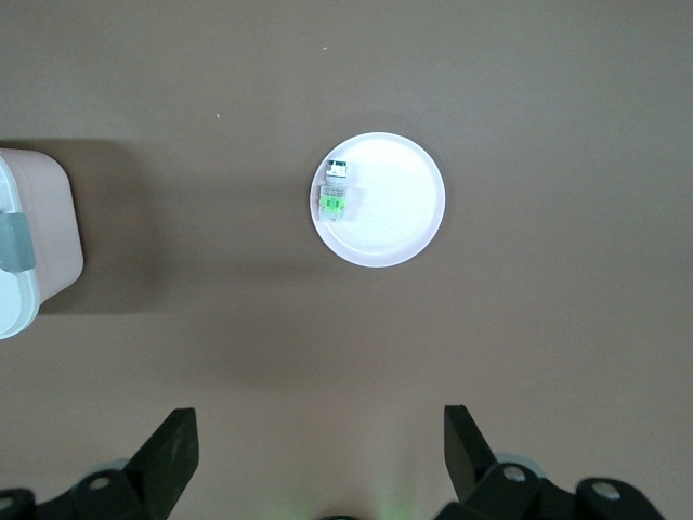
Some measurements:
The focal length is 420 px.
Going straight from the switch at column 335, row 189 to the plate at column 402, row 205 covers 10 centimeters.
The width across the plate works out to 19 centimeters.
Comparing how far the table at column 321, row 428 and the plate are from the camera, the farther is the table.
